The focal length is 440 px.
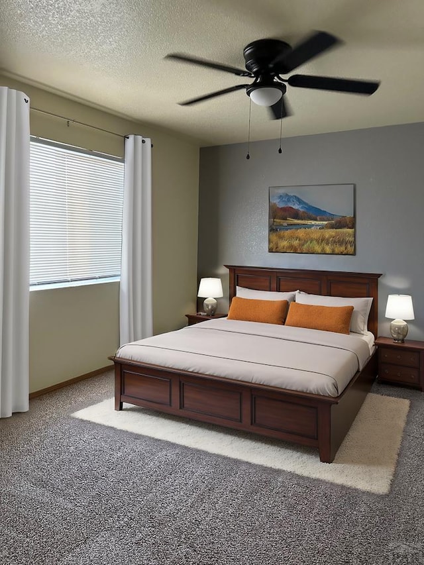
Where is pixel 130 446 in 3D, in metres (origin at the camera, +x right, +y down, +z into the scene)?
(-0.55, 1.12, 3.02)

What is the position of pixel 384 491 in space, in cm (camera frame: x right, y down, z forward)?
(98, 118, 251)

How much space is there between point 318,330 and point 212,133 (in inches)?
103

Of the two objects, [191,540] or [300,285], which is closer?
[191,540]

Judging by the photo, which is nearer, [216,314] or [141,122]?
[141,122]

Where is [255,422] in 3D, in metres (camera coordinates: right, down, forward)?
(0.30, 0.98, 3.12)

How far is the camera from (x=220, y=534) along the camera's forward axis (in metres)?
2.13

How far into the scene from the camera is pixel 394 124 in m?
4.73

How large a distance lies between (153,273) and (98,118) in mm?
1835

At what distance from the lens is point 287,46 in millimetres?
2828

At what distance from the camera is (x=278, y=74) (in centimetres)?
311

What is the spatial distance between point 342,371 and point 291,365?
36cm

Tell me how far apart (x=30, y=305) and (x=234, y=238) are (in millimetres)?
2843

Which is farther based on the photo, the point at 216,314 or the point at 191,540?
the point at 216,314

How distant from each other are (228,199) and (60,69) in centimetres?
290

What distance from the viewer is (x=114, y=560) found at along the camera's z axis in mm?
1941

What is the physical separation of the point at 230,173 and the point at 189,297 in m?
1.75

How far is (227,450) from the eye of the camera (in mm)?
2992

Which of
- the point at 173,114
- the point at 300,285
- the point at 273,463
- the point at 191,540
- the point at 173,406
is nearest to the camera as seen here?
the point at 191,540

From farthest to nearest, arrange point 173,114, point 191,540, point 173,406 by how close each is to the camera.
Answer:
1. point 173,114
2. point 173,406
3. point 191,540

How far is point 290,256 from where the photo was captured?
5457 mm

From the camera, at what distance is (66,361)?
4.28 meters

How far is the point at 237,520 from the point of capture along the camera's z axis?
88.0 inches
